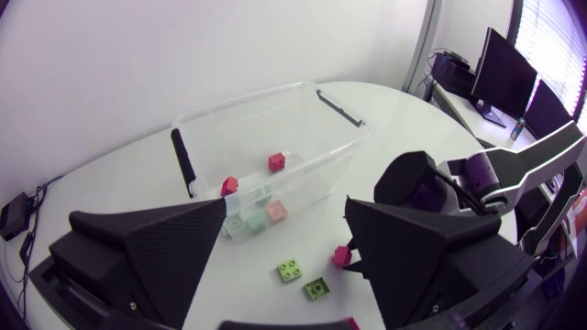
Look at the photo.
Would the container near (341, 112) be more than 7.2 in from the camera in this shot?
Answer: Yes
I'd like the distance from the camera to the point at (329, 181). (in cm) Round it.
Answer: 36 cm
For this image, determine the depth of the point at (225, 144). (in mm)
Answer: 372 mm
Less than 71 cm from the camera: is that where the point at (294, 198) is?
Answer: Yes
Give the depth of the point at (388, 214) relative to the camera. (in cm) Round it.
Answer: 7 cm
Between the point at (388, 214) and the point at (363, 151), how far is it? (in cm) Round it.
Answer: 50 cm
